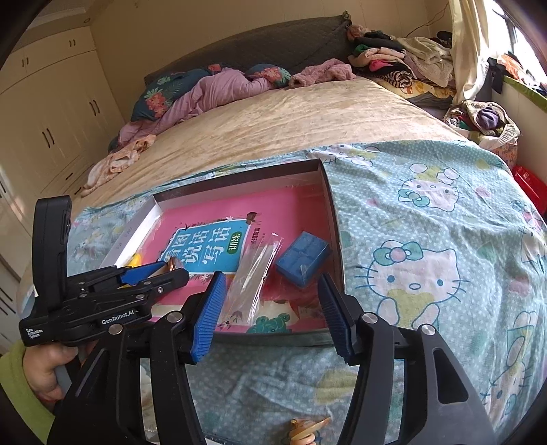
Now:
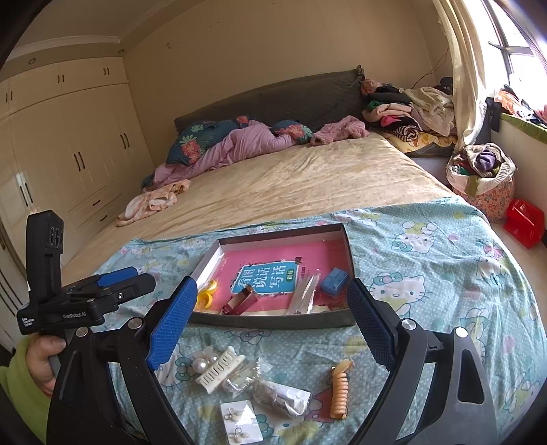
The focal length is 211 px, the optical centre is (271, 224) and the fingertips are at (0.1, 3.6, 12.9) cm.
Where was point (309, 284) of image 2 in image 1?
[258, 261]
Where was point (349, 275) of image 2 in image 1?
[330, 246]
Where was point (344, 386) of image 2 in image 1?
out of view
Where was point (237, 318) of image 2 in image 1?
[147, 313]
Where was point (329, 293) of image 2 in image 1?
[291, 280]
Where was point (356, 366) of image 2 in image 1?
[335, 421]
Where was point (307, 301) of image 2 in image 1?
[252, 294]
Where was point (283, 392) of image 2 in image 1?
out of view
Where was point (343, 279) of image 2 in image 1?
[319, 255]
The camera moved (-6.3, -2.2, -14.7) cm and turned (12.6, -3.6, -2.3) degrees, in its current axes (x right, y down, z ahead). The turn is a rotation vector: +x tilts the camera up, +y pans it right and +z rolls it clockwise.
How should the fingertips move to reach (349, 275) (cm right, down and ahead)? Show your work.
Match in image 1: (330, 246)
Lens distortion: too large to triangulate
Depth ≈ 31.0 cm
Right of the camera ≈ 12.3 cm
Down from the camera ≈ 8.0 cm
From the fingertips = (right, down, depth) - fingertips = (12.3, 8.0, 31.0) - (0.1, 3.6, 12.9) = (12.2, 4.4, 18.1) cm
Between the fingers? no
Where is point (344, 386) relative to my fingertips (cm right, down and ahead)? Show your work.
Match in image 1: out of view, so can't triangulate
Depth ≈ 17.7 cm
Right of the camera ≈ 8.3 cm
Down from the camera ≈ 18.6 cm
From the fingertips = (right, down, depth) - fingertips = (8.3, 18.6, 17.7) - (0.1, 3.6, 12.9) = (8.2, 15.0, 4.8) cm
Between the fingers? no
